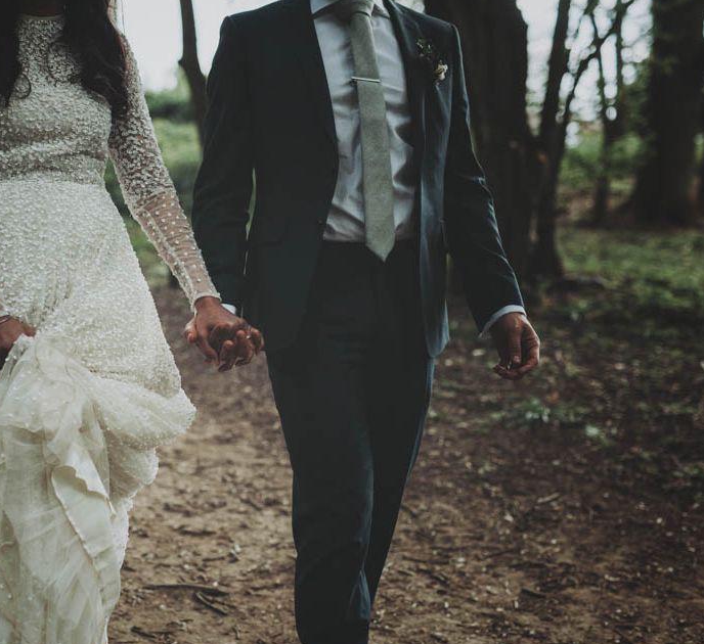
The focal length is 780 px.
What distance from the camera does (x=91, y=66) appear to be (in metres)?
2.32

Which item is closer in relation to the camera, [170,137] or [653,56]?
[653,56]

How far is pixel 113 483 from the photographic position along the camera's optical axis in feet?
7.38

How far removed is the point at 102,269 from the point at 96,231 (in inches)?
4.4

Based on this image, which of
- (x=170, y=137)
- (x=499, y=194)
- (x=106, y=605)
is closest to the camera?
(x=106, y=605)

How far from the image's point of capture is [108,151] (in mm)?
2476

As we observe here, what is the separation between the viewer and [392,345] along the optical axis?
252cm

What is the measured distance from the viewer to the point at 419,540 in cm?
437

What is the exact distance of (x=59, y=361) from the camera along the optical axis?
6.63 ft

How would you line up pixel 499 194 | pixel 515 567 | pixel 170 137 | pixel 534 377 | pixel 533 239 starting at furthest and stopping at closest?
pixel 170 137, pixel 533 239, pixel 499 194, pixel 534 377, pixel 515 567

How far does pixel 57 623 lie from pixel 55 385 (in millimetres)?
573

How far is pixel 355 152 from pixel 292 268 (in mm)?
416

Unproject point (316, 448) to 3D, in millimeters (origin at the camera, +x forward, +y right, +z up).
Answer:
(2431, -111, -397)

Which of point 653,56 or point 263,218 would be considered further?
point 653,56

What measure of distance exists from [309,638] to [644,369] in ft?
16.4

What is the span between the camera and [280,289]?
2417 millimetres

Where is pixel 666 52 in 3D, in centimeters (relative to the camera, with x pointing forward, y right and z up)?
(1334, 538, 461)

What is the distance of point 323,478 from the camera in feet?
7.95

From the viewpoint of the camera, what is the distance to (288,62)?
242 centimetres

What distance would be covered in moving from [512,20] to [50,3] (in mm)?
5856

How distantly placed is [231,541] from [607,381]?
367cm

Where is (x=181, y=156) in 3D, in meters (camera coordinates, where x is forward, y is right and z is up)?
(15.65, -3.44, 3.33)

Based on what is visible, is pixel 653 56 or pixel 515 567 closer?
pixel 515 567
